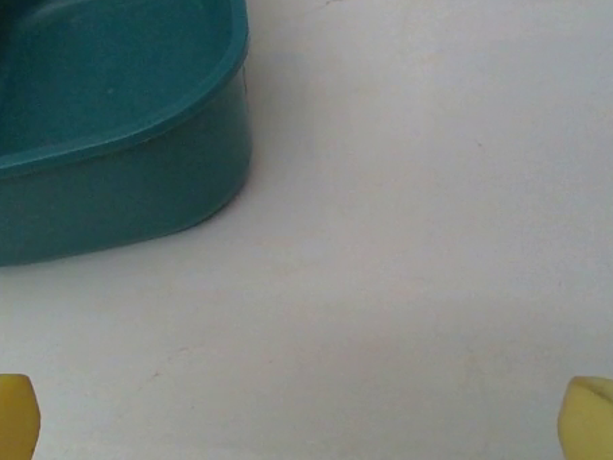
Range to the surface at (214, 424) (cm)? 16.5 cm.
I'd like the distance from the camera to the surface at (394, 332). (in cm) 17.6 cm.
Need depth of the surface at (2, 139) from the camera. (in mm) 261 mm.
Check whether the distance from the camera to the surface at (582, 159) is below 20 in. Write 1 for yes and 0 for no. 1
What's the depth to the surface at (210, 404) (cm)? 16.9 cm.
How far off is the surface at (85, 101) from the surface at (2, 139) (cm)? 4.5 cm.
